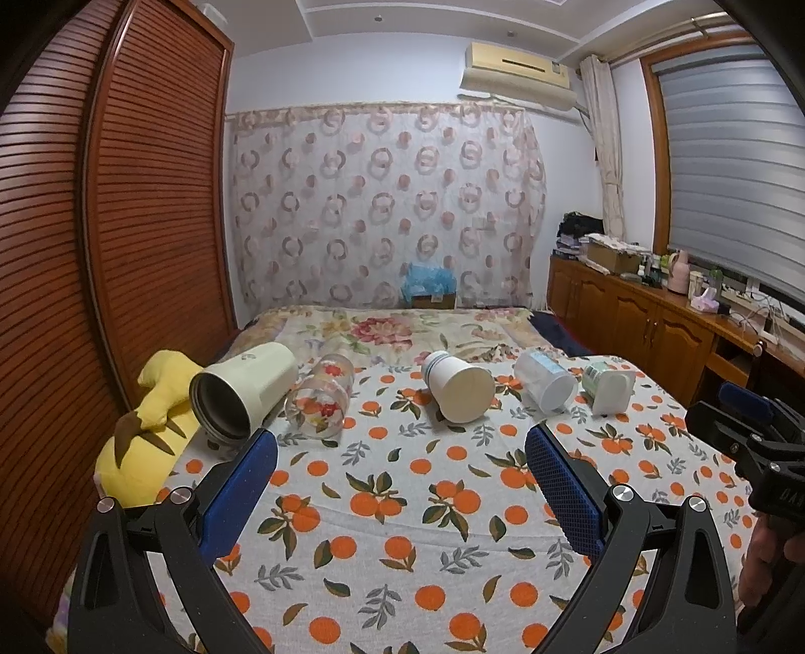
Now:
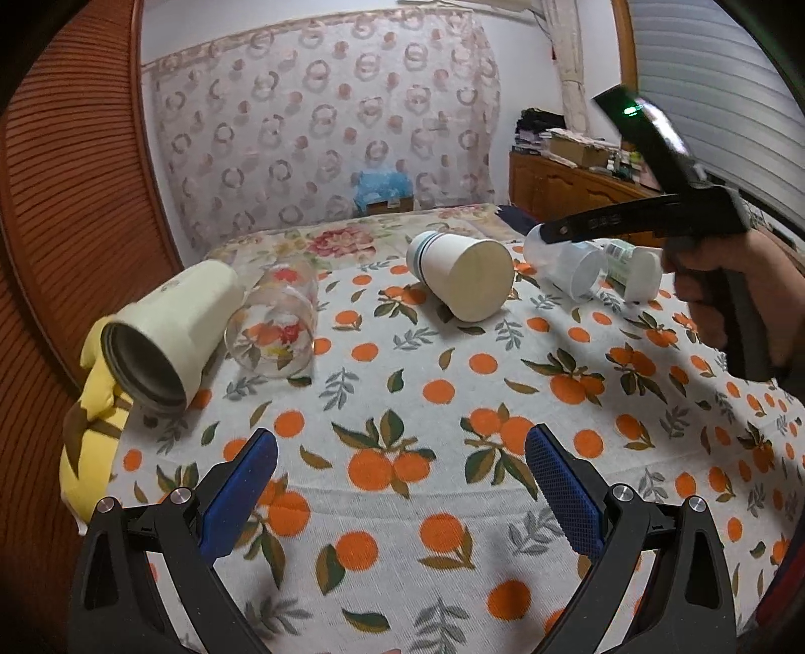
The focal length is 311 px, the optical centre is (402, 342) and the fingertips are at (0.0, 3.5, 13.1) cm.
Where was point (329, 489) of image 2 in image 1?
[335, 510]
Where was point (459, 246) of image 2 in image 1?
[453, 369]
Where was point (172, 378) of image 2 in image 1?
[243, 423]
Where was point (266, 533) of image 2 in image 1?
[288, 527]
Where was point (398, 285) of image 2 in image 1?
[412, 388]
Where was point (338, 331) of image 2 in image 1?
[362, 415]
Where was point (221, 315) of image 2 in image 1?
[282, 387]
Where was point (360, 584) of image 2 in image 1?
[339, 566]
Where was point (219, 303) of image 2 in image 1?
[281, 378]
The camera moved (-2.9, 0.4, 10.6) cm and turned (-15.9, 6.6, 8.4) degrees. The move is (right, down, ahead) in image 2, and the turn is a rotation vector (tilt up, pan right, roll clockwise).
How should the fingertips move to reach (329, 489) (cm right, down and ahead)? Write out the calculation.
In image 1: (335, 510)
Lens distortion: too large to triangulate
Depth by eye ~ 15.3 cm
Right of the camera ~ -4.0 cm
Down from the camera ~ 8.0 cm
From the fingertips = (right, down, depth) - fingertips = (-4.0, 8.0, 15.3) - (0.0, 3.5, 13.1) = (-4.0, 4.5, 2.2) cm
Would closing now pinch that exact spot? no
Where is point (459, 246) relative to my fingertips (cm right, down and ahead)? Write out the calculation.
In image 1: (453, 369)
Lens distortion: small
Without the rotation = (453, 369) rotated by (15.9, -6.6, -8.4) degrees = (414, 277)
Disparity in x = 414 - 459 = -45 px
Pixels from centre = 414 - 402 = 12 px
Depth = (focal length * move right - pixels from centre * move ahead) / disparity = (311 * (-2.9) - 12 * 10.6) / (-45) = (-901.9 - 127.2) / (-45) = -1029.1 / (-45) = 22.9 cm
Right of the camera ~ 4.4 cm
Down from the camera ~ -7.4 cm
From the fingertips = (right, down, depth) - fingertips = (4.4, -7.4, 22.9) - (0.0, 3.5, 13.1) = (4.4, -10.9, 9.8) cm
Would closing now pinch that exact spot? no
